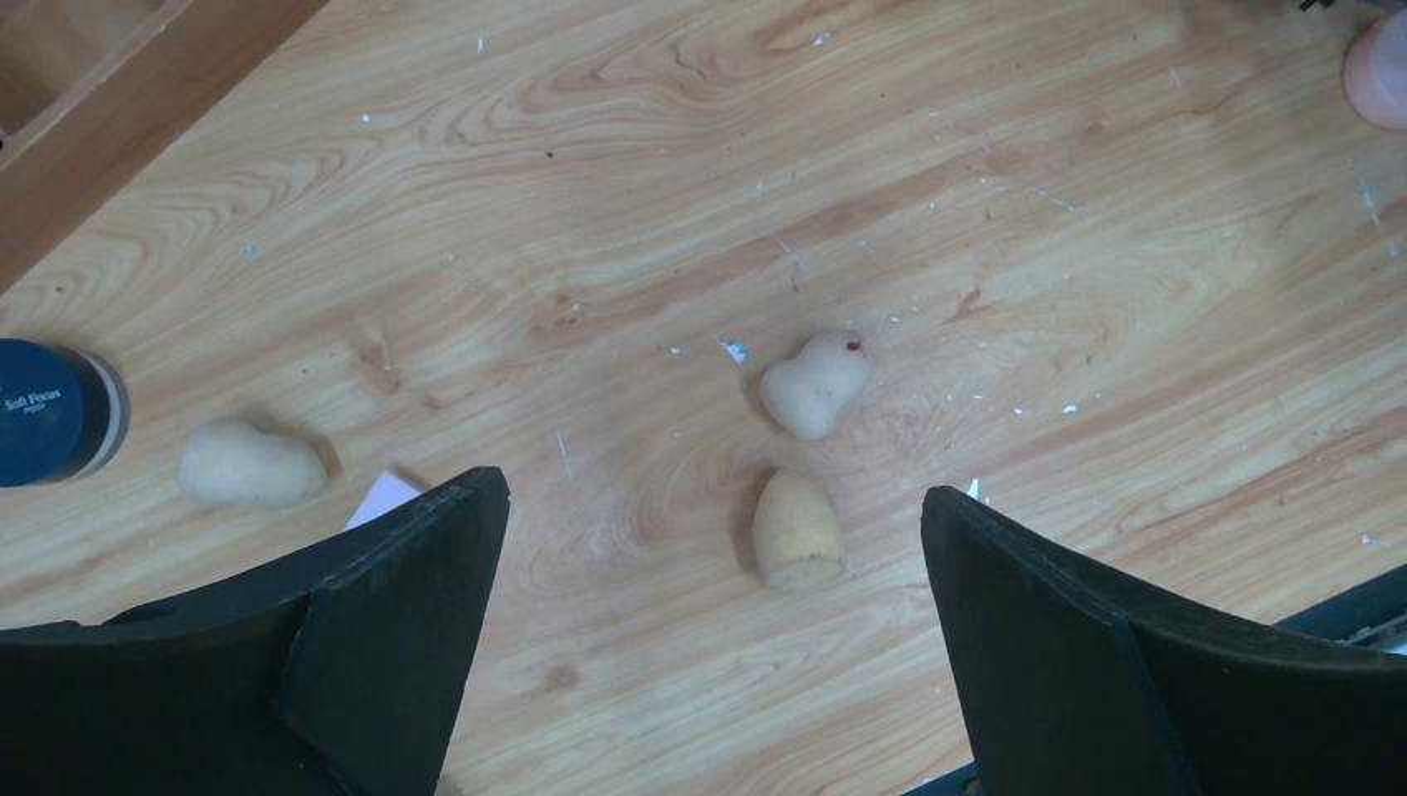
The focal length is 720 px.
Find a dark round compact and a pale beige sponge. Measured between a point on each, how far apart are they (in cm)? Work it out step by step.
Dark round compact: pixel (65, 407), depth ≈ 30.0 cm
Pale beige sponge: pixel (798, 539), depth ≈ 30.2 cm
Gap in the image plane ≈ 31.6 cm
Depth gap = 30.2 - 30.0 = 0.2 cm
Distance = √(gap in the image plane² + depth gap²) = √(31.6² + 0.2²) = 31.6 cm
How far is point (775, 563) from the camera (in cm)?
30.5
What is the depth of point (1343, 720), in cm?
4.9
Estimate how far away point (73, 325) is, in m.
0.33
